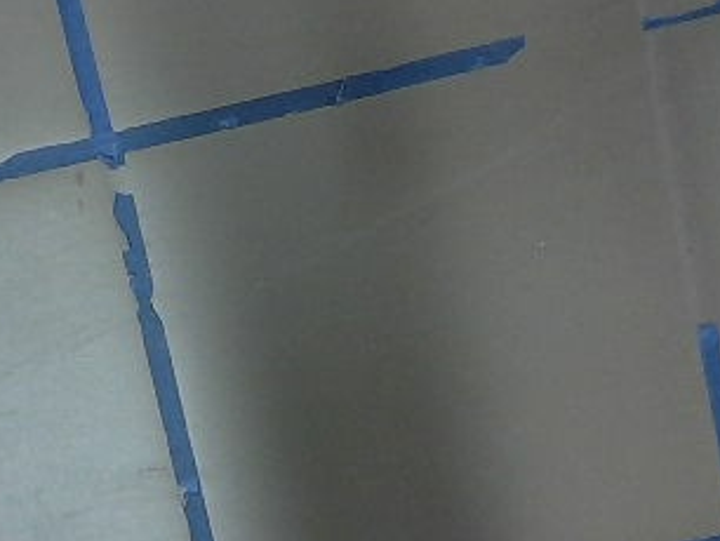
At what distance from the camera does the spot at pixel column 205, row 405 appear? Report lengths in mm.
approx. 480 millimetres
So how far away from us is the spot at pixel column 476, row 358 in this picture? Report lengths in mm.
approx. 493 millimetres
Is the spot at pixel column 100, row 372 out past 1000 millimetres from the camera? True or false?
false
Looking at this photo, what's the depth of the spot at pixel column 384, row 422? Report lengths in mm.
approx. 491 millimetres
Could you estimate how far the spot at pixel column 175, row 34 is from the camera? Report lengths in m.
approx. 0.459 metres
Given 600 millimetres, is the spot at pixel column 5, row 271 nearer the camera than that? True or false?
true
